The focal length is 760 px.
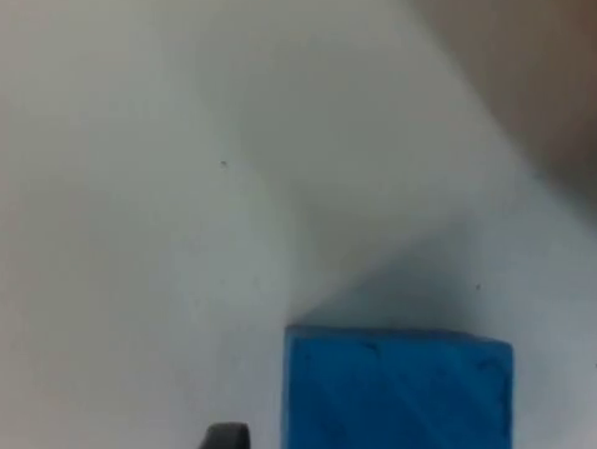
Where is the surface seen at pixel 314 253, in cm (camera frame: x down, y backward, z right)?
(0.8, -21.5, 0.4)

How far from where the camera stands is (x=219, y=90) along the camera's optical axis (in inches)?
8.61

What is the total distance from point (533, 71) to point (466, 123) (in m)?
0.024

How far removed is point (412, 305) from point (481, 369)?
2.00 inches

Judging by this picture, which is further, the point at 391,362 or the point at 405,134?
the point at 405,134

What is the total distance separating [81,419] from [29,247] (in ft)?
0.164

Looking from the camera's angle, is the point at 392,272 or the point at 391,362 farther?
the point at 392,272

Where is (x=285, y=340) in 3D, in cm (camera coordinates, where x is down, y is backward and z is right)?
(3.2, -20.8, -0.4)

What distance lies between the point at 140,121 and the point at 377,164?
0.068 meters

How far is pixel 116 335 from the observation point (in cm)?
21.1

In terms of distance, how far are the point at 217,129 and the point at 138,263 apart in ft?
0.144

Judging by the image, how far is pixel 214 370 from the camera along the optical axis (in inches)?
8.29

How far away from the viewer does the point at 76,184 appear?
214 millimetres

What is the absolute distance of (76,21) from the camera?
0.219 m

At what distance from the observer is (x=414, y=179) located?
218mm

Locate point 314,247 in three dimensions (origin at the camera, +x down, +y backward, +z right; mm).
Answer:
(6, -215, 4)

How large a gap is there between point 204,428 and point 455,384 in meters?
0.077

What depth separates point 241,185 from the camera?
216 millimetres

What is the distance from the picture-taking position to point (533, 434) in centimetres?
21.2

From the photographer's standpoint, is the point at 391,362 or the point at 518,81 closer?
the point at 391,362

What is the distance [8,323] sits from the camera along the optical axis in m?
0.210
